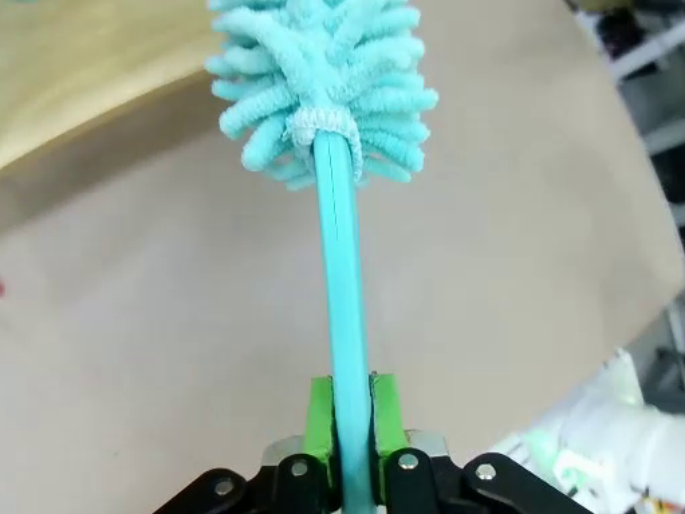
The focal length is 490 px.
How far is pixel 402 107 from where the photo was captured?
13.8 cm

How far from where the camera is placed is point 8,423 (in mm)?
359

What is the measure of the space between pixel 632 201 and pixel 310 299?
0.444 meters

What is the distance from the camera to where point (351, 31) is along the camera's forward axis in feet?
0.424

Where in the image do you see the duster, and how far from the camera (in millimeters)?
(317, 58), 127 millimeters

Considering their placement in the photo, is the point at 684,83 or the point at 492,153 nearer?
the point at 492,153

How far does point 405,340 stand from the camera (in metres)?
0.462

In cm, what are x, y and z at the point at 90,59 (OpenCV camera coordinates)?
(-15.7, -12.5, 25.9)

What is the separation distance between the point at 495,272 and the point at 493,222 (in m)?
0.052

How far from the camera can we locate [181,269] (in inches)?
16.40

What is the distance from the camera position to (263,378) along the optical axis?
1.395ft

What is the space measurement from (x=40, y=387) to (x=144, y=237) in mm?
172

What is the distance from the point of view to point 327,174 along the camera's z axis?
0.122 metres

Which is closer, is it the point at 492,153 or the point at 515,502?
the point at 515,502

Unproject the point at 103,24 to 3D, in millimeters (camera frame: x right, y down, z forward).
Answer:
(-152, -151, 263)

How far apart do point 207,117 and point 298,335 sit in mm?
222

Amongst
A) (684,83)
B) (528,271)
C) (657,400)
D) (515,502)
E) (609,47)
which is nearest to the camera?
(515,502)

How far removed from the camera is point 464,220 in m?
0.490
